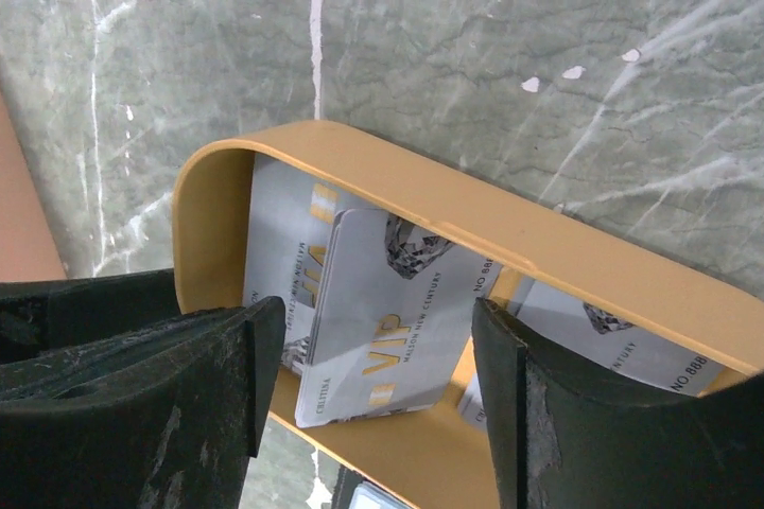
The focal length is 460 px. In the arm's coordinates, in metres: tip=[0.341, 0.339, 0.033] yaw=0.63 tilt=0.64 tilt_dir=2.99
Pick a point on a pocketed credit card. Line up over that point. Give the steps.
Pocketed credit card: pixel (407, 280)
Going straight down, the gripper lands at: (377, 310)
Offset right in the picture: about 0.010 m
Offset up in the picture: about 0.012 m
Picture right, in the arm's axes = (cos(yaw), sin(yaw)) = (cos(0.63), sin(0.63)) = (0.808, 0.589)
Picture up, in the arm's axes = (-sin(yaw), cos(yaw)) = (-0.589, 0.808)
Move = offset right * picture right + offset up * picture up = 0.010 * (0.808, 0.589) + 0.012 * (-0.589, 0.808) = (0.001, 0.016) m
New position = tip + move = (0.341, 0.339) + (0.001, 0.016) = (0.342, 0.355) m
Distance to move = sqrt(0.001^2 + 0.016^2) = 0.016 m
Already lined up (within 0.02 m)? 0.016 < 0.02, so yes
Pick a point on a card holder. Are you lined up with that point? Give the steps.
Card holder: pixel (419, 451)
Going straight down, the gripper lands at: (377, 310)
Offset right in the picture: about 0.016 m
Offset up in the picture: about -0.056 m
Picture right, in the arm's axes = (cos(yaw), sin(yaw)) = (cos(0.63), sin(0.63)) = (0.808, 0.589)
Picture up, in the arm's axes = (-sin(yaw), cos(yaw)) = (-0.589, 0.808)
Move = offset right * picture right + offset up * picture up = 0.016 * (0.808, 0.589) + (-0.056) * (-0.589, 0.808) = (0.046, -0.036) m
New position = tip + move = (0.341, 0.339) + (0.046, -0.036) = (0.387, 0.303) m
Distance to move = sqrt(0.046^2 + (-0.036)^2) = 0.058 m
Lined up (within 0.02 m)? 0.058 >= 0.02, so no
